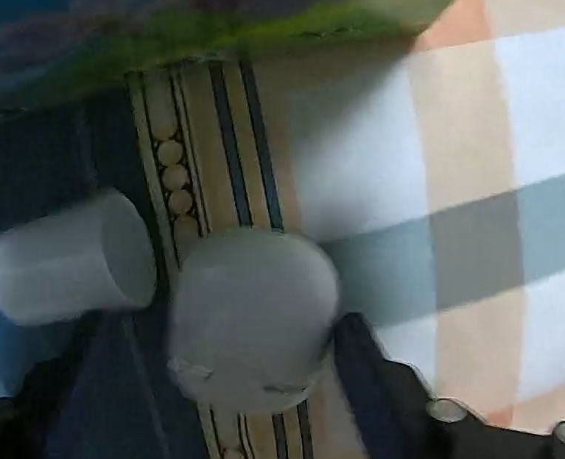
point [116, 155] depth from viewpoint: 115 mm.
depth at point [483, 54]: 105 mm.
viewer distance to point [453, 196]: 113 mm.
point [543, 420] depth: 124 mm.
